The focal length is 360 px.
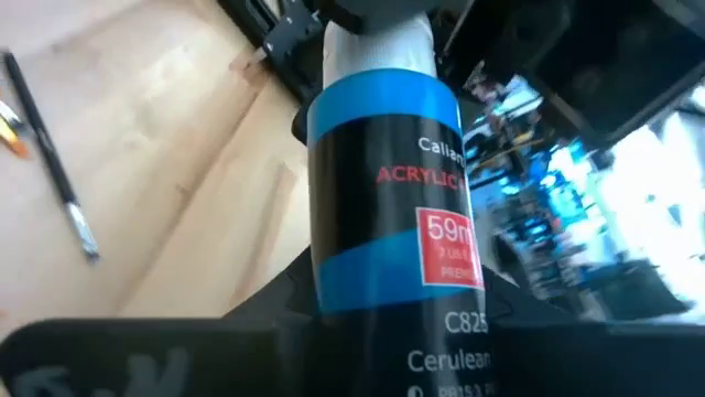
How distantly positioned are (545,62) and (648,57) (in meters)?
0.032

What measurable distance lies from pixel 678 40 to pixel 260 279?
0.307 m

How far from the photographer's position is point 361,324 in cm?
6.2

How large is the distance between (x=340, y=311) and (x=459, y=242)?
0.026 m

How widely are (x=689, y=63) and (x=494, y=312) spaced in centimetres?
11.7

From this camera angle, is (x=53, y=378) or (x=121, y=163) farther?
(x=121, y=163)

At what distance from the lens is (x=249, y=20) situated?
44.5 centimetres

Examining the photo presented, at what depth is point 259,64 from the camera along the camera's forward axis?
45.6 cm

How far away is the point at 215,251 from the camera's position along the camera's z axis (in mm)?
296

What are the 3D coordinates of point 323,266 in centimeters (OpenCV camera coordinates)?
(-0.5, 1.3, 7.2)

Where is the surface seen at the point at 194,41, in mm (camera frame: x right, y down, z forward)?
(-162, -166, 371)

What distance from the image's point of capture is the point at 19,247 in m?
0.191

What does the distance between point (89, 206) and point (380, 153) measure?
23.3 centimetres

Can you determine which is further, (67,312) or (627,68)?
(67,312)

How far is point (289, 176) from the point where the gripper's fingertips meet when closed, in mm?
324

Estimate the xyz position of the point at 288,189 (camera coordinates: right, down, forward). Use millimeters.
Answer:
(-70, -13, 409)

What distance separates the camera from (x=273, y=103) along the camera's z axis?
45.1cm

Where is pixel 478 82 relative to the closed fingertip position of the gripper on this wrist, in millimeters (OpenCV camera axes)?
(45, -69, 44)

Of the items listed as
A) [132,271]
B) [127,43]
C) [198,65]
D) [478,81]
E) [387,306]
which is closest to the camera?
[387,306]

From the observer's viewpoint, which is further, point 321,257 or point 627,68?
point 627,68

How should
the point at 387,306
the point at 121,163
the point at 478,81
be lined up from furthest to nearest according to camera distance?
the point at 121,163
the point at 478,81
the point at 387,306

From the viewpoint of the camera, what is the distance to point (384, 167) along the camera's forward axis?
2.79 inches

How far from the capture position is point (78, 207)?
220 mm

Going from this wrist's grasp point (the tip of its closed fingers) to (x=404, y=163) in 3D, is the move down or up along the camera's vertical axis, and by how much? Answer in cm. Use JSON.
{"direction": "up", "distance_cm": 2.6}

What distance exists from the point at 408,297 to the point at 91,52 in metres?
0.320

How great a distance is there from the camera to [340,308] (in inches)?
2.60

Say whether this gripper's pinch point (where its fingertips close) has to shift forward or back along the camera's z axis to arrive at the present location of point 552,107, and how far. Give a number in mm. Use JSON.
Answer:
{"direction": "forward", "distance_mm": 38}
